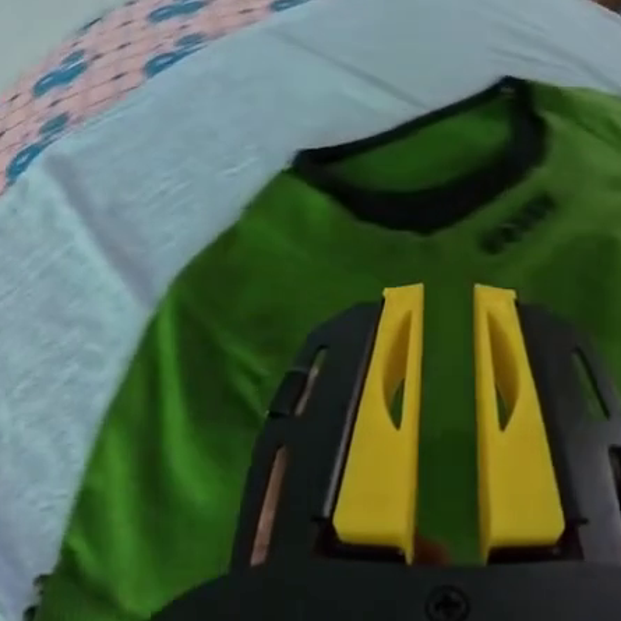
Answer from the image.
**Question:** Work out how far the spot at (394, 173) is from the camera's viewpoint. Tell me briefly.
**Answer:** Along the camera's viewing axis, the spot at (394, 173) is 0.265 m out.

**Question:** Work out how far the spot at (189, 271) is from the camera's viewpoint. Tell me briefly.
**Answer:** Along the camera's viewing axis, the spot at (189, 271) is 0.233 m out.

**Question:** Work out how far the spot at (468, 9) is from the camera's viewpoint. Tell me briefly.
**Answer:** Along the camera's viewing axis, the spot at (468, 9) is 0.381 m out.

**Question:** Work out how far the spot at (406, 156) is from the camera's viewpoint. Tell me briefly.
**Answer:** Along the camera's viewing axis, the spot at (406, 156) is 0.270 m out.

